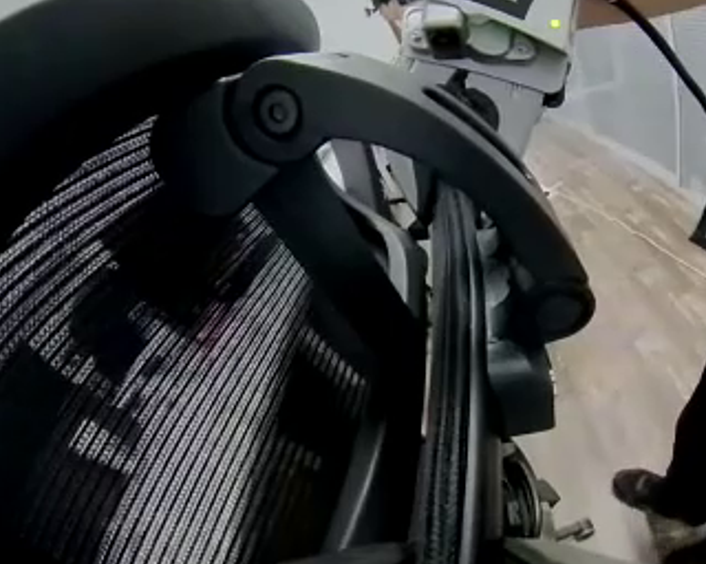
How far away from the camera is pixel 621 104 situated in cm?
177.5

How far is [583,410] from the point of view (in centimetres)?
89.5

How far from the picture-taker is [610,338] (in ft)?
3.411

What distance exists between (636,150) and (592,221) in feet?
2.676

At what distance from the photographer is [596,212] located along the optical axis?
5.467ft

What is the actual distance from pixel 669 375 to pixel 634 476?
444 mm

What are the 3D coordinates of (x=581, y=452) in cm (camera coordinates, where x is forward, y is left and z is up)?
(79.6, -72.2, -53.4)

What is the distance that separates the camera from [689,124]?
117.1 centimetres

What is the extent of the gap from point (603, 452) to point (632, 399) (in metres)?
0.232

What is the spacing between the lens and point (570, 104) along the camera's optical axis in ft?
8.507

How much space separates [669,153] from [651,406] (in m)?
1.637

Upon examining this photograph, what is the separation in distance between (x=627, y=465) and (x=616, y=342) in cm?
52.1

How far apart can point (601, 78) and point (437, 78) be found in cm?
273.8

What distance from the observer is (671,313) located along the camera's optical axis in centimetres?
94.7

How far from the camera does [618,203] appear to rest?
1.624m

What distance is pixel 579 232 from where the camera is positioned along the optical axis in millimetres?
1615

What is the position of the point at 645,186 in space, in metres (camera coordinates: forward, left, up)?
(1.631, -1.765, 0.748)

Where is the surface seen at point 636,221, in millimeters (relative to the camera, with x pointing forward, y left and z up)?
(1443, -1502, 440)
